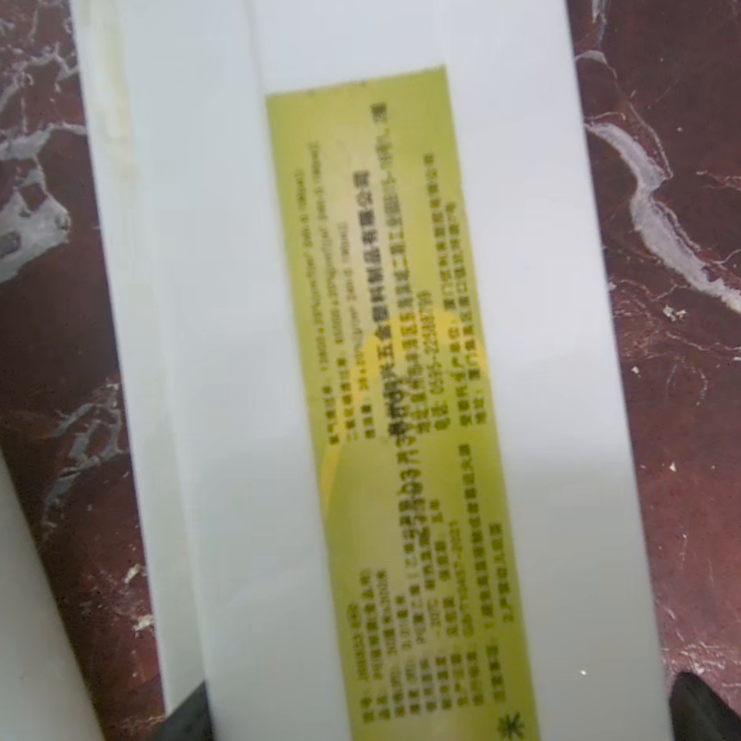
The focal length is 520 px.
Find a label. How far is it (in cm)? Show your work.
Position in the image: (432, 642)
Opposite edges: (320, 491), (501, 466)
Apparent size = √((501 - 320)² + (491 - 466)²) = 183 px
Actual size ≈ 3.0 cm
Depth = focal length · actual size / apparent size = 520 · 3.0 / 183 = 8.5 cm
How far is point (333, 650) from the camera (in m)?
0.083
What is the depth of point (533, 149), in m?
0.086
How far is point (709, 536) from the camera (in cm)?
17.8
